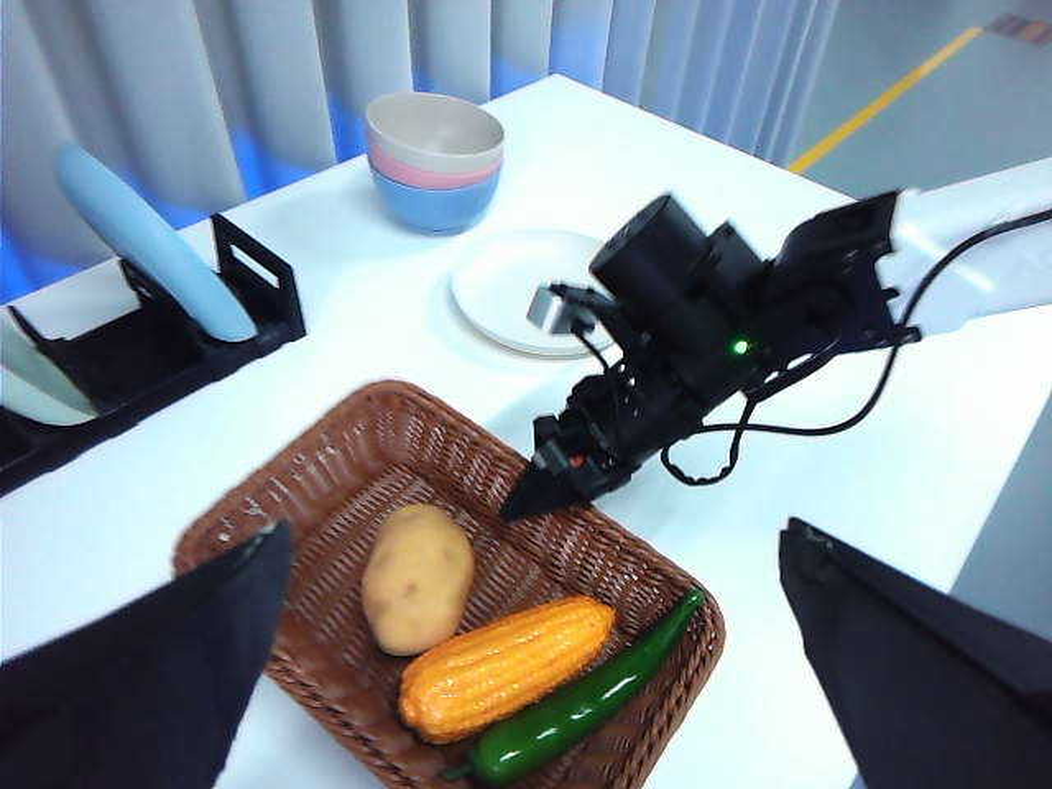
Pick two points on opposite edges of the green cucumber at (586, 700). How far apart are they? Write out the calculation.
Actual span ≈ 2.9 cm
Edges: (573, 681), (602, 724)
Span in pixels = √((602 − 573)² + (724 − 681)²) = 52 px
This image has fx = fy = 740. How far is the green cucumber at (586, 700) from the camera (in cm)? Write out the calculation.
Distance = focal length × actual span / span in pixels = 740 × 2.9 / 52 = 41.3 cm
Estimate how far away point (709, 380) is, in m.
0.40
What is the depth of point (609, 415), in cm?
43.3
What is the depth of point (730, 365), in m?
0.40
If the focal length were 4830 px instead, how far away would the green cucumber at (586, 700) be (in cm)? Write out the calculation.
Distance = focal length × actual span / span in pixels = 4830 × 2.9 / 52 = 269.4 cm
